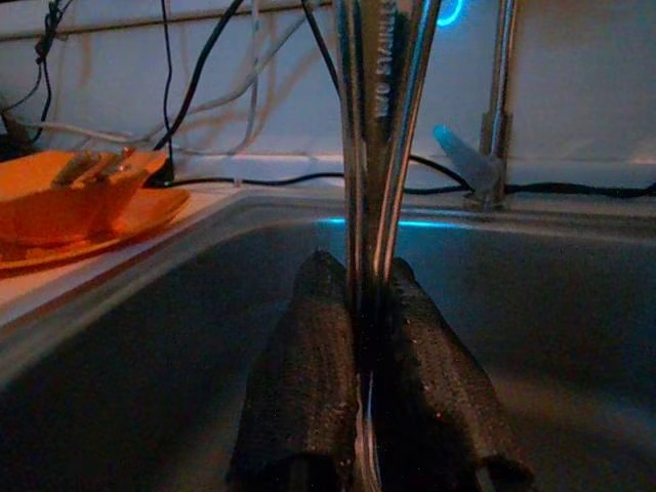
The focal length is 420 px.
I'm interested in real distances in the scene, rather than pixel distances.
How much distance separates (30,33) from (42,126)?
124 mm

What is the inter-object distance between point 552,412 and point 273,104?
1.397 feet

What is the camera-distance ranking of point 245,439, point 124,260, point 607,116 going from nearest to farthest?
1. point 245,439
2. point 124,260
3. point 607,116

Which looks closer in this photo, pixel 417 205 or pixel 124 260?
pixel 124 260

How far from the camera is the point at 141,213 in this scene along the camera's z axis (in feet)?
1.292

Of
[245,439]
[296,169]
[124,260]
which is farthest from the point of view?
[296,169]

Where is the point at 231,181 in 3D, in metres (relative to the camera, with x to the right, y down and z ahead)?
(-0.121, -0.073, 0.510)

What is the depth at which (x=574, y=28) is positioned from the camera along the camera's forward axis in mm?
349

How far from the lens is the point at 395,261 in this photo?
86mm

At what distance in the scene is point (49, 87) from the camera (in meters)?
0.584

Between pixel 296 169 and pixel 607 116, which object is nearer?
pixel 607 116

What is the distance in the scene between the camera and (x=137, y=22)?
48.3 centimetres

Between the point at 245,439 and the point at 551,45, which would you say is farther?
the point at 551,45

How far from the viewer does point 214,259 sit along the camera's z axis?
1.167 ft

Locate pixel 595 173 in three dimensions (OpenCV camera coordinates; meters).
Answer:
(0.249, -0.062, 0.379)

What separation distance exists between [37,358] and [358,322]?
22.0 cm

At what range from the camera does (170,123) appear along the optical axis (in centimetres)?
51.4

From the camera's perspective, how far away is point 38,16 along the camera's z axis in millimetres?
528

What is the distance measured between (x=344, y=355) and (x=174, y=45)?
52.4 centimetres

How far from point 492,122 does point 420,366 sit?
0.353m

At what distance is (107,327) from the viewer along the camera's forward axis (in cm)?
26.2

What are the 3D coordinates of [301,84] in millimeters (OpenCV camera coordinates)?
(-30, -175, 457)

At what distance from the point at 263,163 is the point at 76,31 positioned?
307 mm
